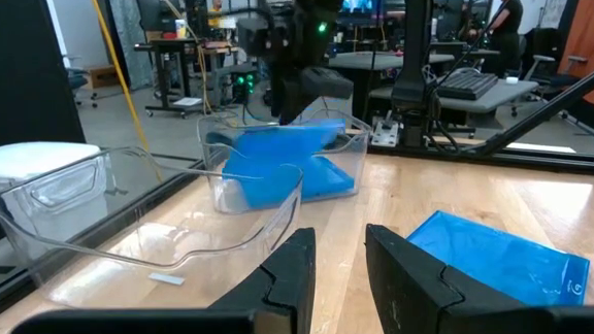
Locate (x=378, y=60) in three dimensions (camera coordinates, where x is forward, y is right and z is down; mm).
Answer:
(1059, 261, -338)

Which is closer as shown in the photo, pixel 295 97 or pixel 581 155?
pixel 295 97

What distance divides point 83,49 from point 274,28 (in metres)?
6.052

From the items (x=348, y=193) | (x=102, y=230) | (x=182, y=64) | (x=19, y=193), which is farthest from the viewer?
(x=182, y=64)

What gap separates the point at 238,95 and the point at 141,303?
183.69 inches

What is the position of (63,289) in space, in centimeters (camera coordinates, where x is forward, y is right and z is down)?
(34.5, -24.1, 12.6)

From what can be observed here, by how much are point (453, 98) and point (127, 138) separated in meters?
3.553

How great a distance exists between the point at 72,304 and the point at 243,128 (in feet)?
0.884

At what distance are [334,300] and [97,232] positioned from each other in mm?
297

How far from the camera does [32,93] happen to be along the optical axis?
194.2 centimetres

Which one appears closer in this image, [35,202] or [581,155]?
[35,202]

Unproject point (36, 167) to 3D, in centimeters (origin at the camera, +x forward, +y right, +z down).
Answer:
(129.0, -99.2, 0.2)

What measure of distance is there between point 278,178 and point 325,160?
0.074m

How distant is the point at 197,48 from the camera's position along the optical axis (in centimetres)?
430.0

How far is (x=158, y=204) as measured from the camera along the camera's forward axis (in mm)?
512

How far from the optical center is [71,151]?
55.95 inches

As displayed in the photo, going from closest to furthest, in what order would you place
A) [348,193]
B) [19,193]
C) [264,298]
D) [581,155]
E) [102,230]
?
[264,298] < [19,193] < [102,230] < [348,193] < [581,155]

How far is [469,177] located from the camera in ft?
1.940

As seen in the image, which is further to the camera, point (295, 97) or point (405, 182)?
point (405, 182)

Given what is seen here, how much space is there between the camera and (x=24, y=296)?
33.3cm

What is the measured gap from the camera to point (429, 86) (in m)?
0.647

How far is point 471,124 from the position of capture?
0.881 m

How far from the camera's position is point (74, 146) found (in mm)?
1482
